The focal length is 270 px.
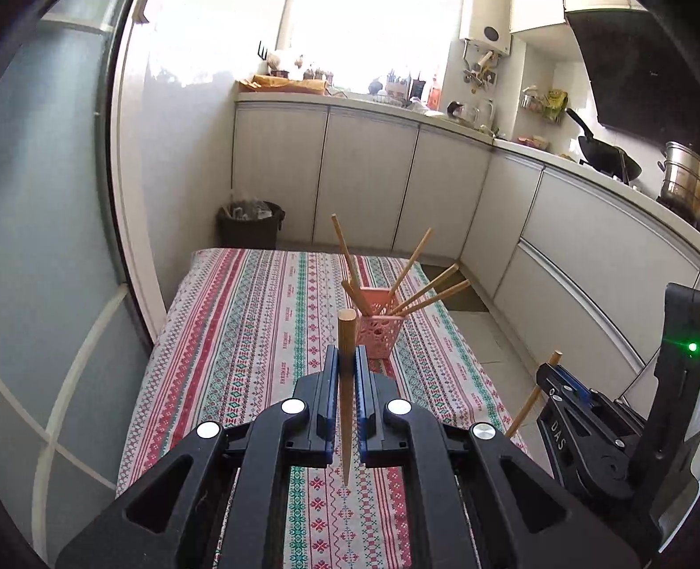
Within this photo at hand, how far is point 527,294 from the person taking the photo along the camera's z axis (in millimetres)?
901

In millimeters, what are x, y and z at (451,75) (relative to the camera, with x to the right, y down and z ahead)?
(656, -1355, 1292)

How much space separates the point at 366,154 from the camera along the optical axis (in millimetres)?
1089

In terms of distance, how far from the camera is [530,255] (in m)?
0.889

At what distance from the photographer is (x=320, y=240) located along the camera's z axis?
130.5 cm

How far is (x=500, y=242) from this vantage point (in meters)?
1.080

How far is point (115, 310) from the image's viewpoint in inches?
10.78

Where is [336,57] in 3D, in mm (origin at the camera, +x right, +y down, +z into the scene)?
(-87, -1459, 1300)

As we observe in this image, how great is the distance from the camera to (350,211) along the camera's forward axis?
1236 mm

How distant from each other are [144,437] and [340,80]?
1857 millimetres

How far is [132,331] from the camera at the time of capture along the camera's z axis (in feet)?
1.058

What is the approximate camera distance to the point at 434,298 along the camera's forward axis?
369mm

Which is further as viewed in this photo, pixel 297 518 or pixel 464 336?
pixel 464 336

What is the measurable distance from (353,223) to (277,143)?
51.6 cm

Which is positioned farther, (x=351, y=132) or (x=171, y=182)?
(x=351, y=132)

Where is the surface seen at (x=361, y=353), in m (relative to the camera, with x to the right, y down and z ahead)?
(0.005, 0.030, 0.116)

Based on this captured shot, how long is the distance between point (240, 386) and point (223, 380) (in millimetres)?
30

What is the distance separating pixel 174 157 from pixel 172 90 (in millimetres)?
186

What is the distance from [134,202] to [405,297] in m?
0.568

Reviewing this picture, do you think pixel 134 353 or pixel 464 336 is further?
pixel 464 336

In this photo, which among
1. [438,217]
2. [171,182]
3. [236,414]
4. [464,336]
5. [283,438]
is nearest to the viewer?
[283,438]

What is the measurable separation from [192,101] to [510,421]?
104.8cm

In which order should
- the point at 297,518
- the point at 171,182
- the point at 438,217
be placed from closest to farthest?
the point at 297,518, the point at 171,182, the point at 438,217
